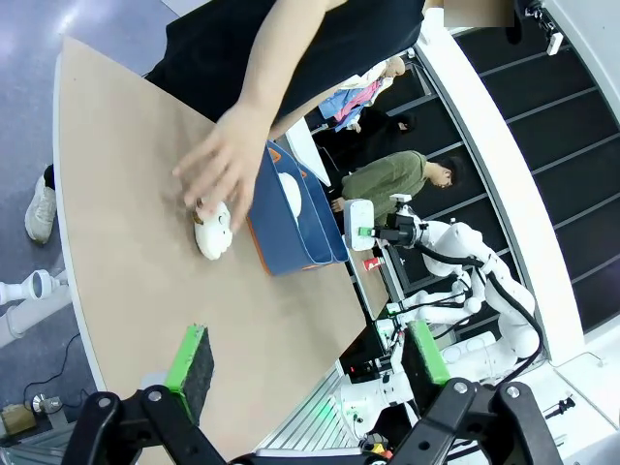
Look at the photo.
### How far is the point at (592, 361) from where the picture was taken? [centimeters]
Around 362.1 cm

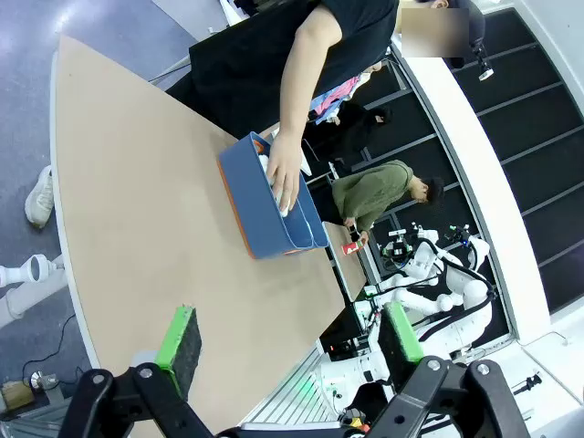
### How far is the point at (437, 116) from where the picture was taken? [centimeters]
Around 442.5 cm

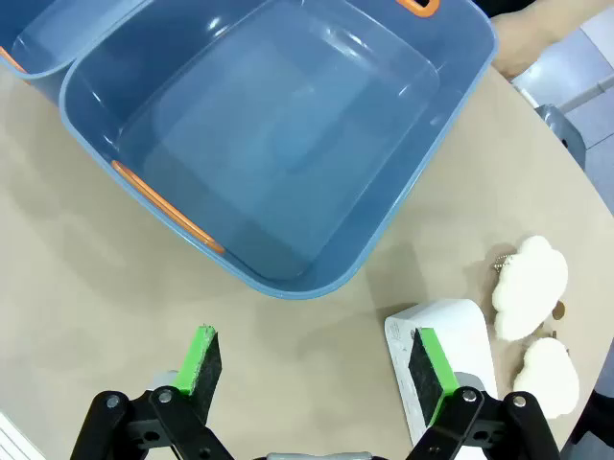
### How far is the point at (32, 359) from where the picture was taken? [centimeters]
Around 20.4 cm

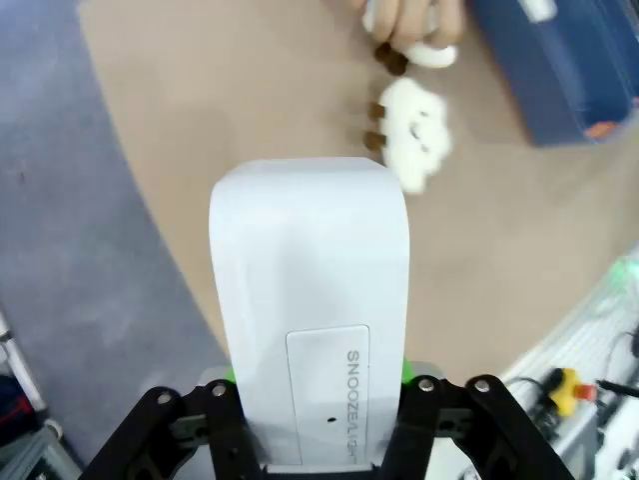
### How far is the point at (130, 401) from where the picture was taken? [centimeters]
Around 109.9 cm

